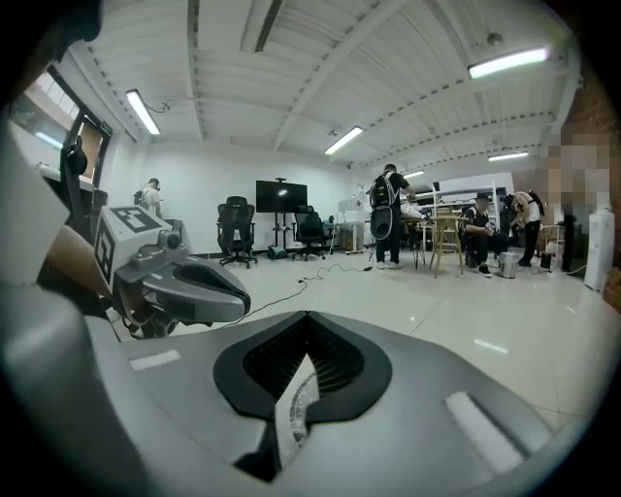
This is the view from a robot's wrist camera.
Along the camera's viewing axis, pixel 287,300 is 1.1 m out.
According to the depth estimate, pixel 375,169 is 5.0 m from the camera.
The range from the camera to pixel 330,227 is 3.9 m.
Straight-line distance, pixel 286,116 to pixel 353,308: 3.5 m.
